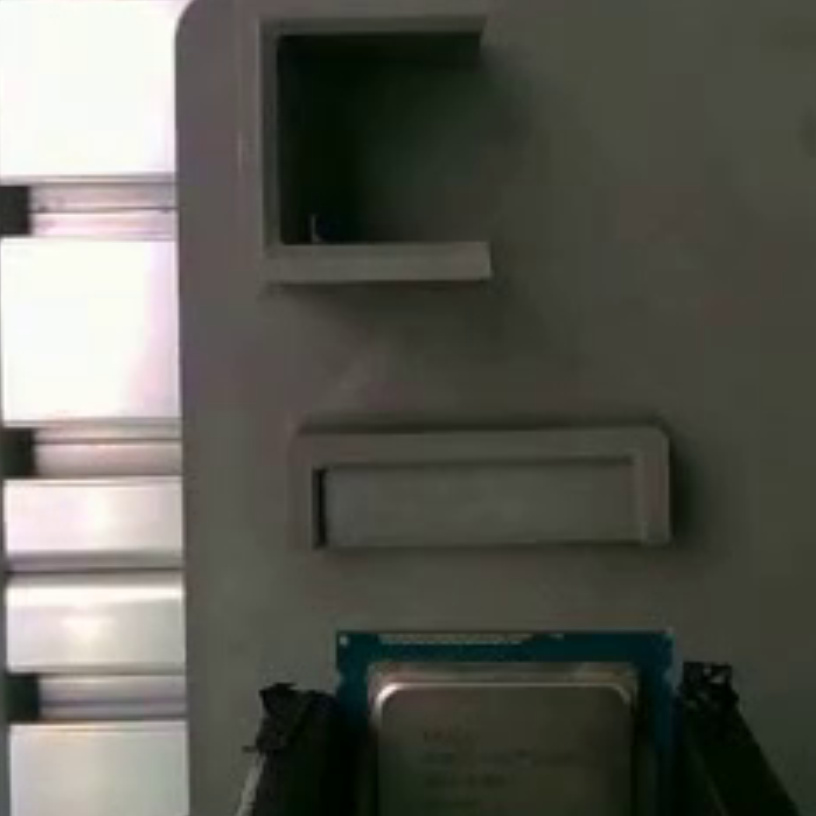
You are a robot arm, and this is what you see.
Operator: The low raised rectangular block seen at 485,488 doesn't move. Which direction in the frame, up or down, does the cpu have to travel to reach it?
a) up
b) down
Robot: a)
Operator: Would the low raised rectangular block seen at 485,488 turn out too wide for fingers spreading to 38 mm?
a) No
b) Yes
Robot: a)
